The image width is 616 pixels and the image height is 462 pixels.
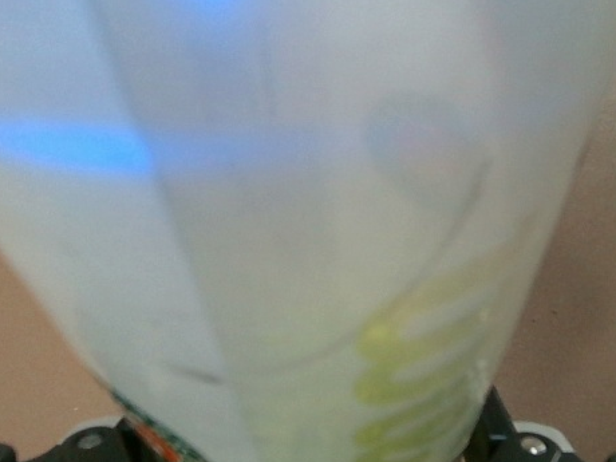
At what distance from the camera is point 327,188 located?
0.228 metres

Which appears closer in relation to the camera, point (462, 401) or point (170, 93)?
point (462, 401)

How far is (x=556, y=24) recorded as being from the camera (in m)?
0.323

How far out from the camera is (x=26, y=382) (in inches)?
8.37

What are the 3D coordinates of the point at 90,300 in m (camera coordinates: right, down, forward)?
(-0.092, 0.029, 0.232)

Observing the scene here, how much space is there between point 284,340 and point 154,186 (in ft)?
0.292

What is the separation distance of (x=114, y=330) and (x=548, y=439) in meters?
0.173

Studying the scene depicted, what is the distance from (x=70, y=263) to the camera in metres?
0.242

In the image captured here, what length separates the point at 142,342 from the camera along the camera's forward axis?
21.7 cm

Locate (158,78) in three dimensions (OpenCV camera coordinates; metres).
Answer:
(-0.066, -0.068, 0.235)

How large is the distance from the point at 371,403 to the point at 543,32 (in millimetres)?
248

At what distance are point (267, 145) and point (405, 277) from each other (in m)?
0.084

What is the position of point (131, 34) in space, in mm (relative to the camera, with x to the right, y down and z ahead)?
(-77, -87, 232)

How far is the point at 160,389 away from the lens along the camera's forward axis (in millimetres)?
207

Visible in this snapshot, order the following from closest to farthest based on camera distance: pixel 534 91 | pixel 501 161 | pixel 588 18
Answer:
pixel 501 161, pixel 534 91, pixel 588 18

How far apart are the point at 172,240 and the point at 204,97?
0.213 feet

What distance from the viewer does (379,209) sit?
9.16 inches

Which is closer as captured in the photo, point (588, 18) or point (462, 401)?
point (462, 401)

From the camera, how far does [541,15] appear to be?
11.32 inches

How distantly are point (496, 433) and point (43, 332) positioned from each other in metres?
0.187

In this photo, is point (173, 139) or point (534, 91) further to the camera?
point (534, 91)

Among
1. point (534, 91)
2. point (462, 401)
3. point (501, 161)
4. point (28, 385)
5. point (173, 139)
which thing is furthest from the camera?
point (534, 91)

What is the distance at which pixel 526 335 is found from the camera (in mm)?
206
